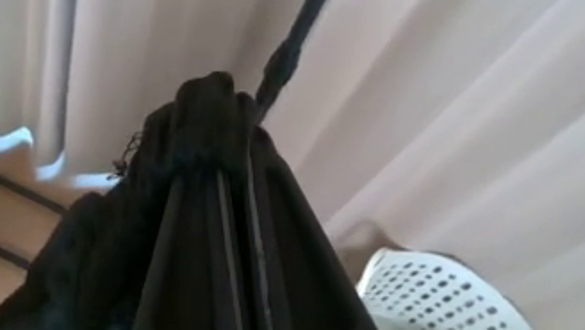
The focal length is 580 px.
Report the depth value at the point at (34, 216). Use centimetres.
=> The camera is 132.6 centimetres from the point at (34, 216).
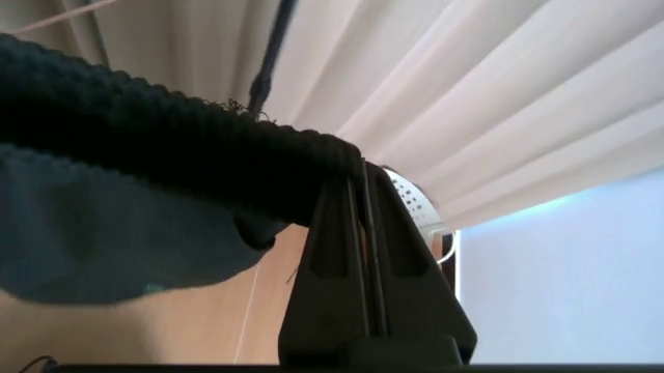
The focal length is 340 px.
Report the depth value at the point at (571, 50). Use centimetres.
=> The camera is 64.6 centimetres from the point at (571, 50).
